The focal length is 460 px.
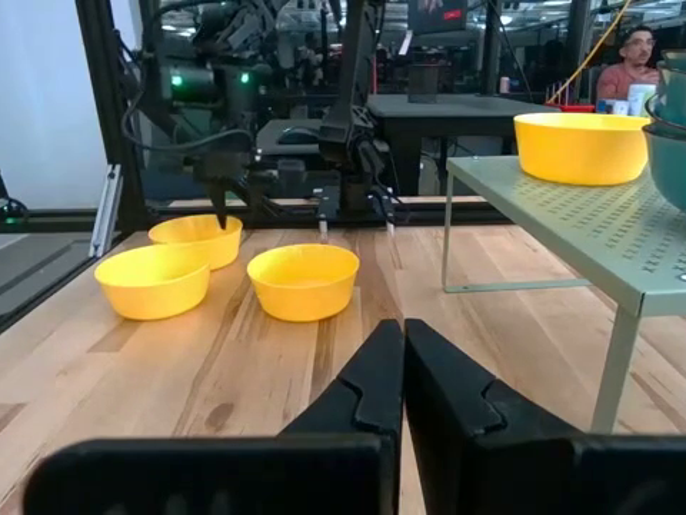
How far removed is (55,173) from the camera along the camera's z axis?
2.980 m

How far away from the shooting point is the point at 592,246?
239 millimetres

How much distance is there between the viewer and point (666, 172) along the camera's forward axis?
0.246 metres

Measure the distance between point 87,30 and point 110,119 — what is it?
117 millimetres

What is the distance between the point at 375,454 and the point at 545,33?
252.2cm

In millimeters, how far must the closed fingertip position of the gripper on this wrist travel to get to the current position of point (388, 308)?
396

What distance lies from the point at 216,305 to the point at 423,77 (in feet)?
3.406

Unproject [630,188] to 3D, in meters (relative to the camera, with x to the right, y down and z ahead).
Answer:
(0.225, -0.054, 0.352)

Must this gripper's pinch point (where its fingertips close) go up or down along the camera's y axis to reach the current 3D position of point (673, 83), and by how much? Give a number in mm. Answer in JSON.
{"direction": "up", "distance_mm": 106}

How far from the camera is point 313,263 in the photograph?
54.4cm

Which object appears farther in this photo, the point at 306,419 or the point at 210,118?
the point at 210,118

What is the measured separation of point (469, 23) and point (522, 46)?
966 mm

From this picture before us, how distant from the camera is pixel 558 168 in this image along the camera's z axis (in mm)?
362

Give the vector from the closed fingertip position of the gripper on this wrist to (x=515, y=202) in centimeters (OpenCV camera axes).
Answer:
(10.5, -5.7, 21.0)

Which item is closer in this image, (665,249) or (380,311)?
(665,249)

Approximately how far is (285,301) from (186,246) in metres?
0.172

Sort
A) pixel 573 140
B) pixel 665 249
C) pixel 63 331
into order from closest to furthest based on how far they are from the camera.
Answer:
pixel 665 249, pixel 573 140, pixel 63 331

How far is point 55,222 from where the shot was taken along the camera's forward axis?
0.759 m

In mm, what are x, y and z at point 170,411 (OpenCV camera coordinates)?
(-131, 117, 357)

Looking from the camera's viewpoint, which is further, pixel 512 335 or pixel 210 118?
pixel 210 118

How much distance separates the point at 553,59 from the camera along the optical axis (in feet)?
6.441

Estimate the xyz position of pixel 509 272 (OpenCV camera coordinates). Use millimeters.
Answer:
(210, 19, 577)

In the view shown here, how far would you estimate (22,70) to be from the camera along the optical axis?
2.755 metres

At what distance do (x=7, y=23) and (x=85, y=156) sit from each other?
32.36 inches

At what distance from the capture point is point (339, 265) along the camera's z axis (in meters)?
0.524

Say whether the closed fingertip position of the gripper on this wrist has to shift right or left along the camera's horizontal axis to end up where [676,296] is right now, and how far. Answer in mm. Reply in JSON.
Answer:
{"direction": "right", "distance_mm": 128}

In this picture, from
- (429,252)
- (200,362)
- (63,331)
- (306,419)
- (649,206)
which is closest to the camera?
(306,419)
